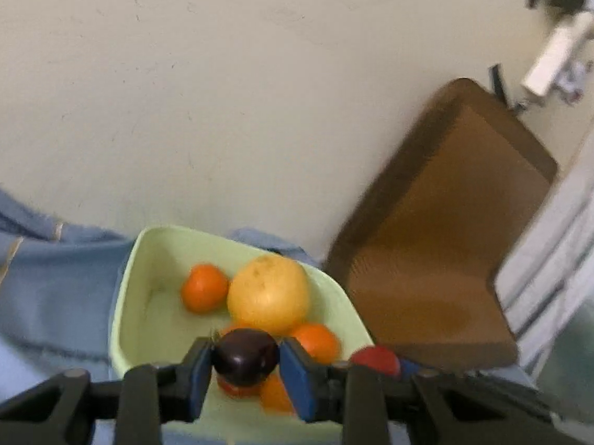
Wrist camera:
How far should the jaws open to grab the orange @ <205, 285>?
3.4 cm.
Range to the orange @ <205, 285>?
29.2 cm.
